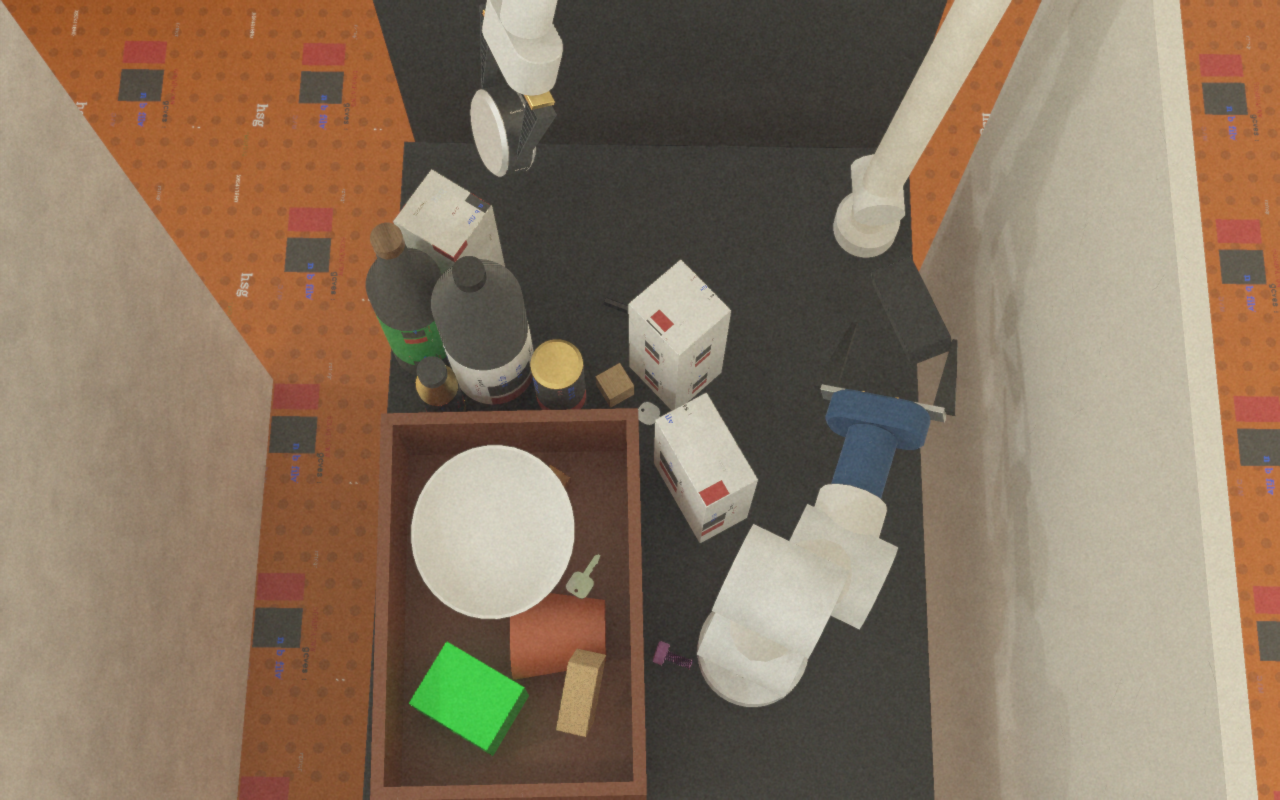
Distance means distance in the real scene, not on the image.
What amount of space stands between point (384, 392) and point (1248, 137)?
5.286 feet

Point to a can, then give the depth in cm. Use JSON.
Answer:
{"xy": [558, 376], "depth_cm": 160.0}

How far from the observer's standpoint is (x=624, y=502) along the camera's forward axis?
5.565ft

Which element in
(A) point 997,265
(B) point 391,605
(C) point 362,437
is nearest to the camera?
(B) point 391,605

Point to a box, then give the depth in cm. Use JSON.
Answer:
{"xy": [469, 698], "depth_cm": 156.5}

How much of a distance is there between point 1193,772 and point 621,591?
27.77 inches

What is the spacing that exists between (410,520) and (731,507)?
0.350m

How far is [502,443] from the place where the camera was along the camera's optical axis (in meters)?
1.675

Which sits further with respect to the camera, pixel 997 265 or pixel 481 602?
pixel 997 265

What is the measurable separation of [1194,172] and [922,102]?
360 mm

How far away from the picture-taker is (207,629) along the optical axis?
233.8 cm

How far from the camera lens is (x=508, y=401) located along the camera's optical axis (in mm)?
1690

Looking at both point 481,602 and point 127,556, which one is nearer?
point 481,602

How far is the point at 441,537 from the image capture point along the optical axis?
1.609 m

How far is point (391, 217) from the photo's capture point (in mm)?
2818

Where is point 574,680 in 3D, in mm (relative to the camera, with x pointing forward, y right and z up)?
(1532, -63, -271)

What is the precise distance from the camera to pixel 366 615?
2.609 metres

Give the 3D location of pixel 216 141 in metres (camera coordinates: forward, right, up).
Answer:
(2.862, -0.764, 0.466)

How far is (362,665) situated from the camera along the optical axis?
2.584m
